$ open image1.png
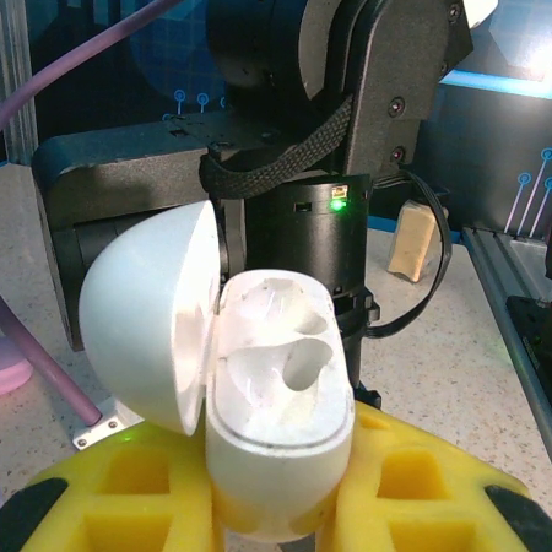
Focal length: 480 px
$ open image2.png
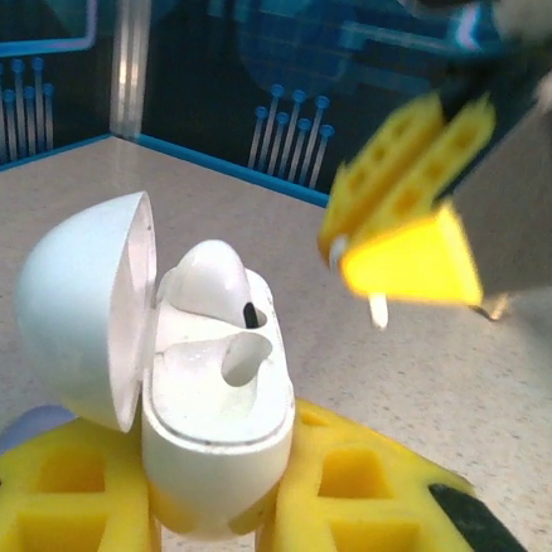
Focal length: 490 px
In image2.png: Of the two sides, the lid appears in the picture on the left.
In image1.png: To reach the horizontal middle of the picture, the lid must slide right.
